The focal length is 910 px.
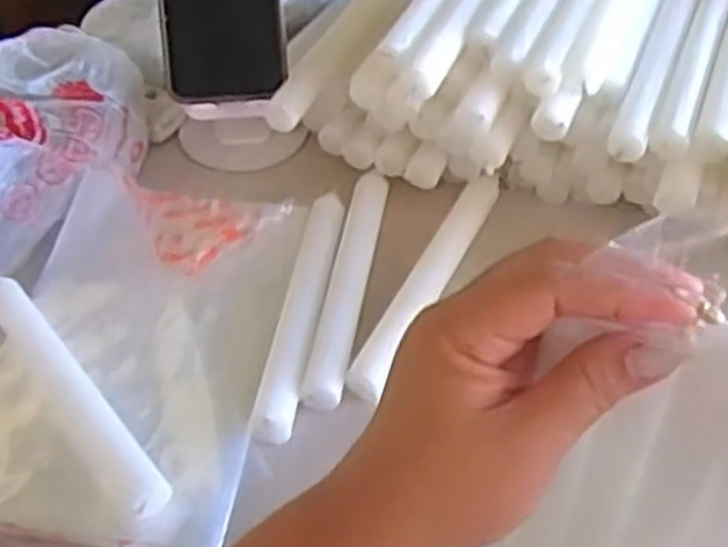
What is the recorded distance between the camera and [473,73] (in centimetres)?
58.1

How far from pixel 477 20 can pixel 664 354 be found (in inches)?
14.82

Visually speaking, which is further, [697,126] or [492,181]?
[492,181]

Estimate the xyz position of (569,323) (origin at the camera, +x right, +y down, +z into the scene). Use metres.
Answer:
(0.068, 0.017, 0.299)

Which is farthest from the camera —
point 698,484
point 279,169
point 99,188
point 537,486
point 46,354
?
point 279,169

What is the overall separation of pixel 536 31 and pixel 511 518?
0.379 metres

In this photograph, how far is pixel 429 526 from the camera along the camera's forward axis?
28.0 cm

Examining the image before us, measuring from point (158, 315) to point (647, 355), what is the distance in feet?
1.137

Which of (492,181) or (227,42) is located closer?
(492,181)

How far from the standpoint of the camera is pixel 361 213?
610 millimetres

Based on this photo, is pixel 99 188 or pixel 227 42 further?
pixel 227 42

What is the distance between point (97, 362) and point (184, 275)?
3.14 inches

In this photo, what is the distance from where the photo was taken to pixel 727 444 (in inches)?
11.79

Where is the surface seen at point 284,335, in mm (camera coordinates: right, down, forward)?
(-46, 36, 529)

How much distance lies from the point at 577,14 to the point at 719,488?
369mm

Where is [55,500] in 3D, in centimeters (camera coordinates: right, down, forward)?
(-16.0, 11.7, 47.0)

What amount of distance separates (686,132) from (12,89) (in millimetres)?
431

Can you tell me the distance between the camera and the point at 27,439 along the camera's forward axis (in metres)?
0.496

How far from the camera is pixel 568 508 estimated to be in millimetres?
360

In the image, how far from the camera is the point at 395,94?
0.571m

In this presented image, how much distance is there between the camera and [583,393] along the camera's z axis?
0.869 ft

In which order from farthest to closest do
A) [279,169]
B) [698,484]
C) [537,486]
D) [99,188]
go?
[279,169] → [99,188] → [698,484] → [537,486]

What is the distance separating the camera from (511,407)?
0.268m
